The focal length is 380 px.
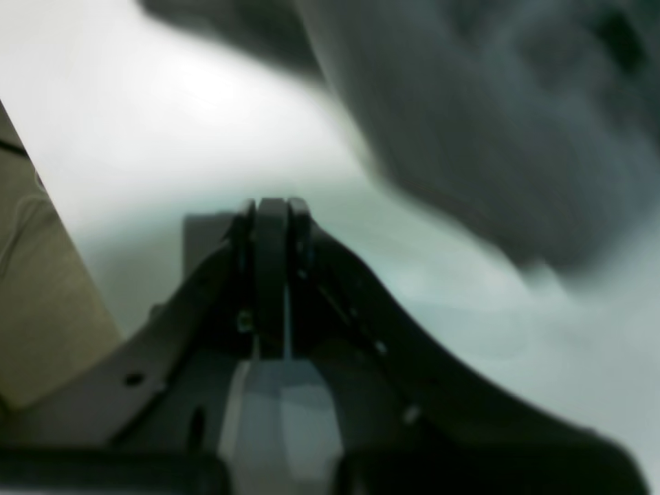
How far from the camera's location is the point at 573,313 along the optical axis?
9.7 centimetres

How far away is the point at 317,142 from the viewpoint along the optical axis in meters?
0.107

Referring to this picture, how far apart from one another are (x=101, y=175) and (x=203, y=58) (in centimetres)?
5.1

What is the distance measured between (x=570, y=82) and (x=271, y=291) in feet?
0.289

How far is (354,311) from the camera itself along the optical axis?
74 mm

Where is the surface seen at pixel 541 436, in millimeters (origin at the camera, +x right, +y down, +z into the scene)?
(28, 25, 51)

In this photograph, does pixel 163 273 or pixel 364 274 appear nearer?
pixel 364 274

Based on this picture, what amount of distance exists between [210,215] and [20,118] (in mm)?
79

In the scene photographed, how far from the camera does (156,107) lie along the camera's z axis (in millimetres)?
115

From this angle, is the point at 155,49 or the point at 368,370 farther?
the point at 155,49

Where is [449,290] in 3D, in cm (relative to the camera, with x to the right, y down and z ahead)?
(3.2, 1.1, 10.3)

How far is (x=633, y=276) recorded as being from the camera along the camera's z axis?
94 mm

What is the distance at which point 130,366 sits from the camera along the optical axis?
0.190 ft

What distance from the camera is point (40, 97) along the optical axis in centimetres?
12.1

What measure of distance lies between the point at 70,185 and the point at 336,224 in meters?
0.092

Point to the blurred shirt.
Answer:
(516, 124)

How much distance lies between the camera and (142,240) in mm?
119
